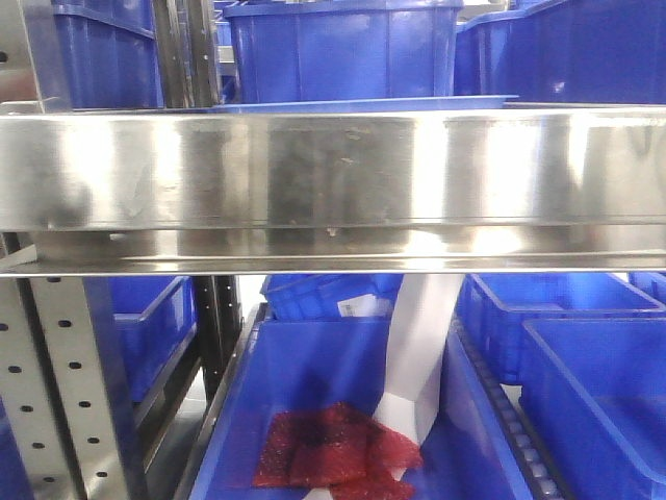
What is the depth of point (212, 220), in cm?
31.6
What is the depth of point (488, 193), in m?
0.310
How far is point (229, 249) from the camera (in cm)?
35.2
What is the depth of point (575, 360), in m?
0.952
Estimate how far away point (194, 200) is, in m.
0.312
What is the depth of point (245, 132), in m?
0.303
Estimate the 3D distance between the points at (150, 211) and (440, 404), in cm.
72.2
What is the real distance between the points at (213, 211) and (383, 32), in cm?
56.4
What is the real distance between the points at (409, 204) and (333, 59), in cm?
53.3
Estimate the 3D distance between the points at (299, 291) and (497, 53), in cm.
54.9
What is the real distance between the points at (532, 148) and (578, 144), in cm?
2.7
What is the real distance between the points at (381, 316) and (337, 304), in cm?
8.5
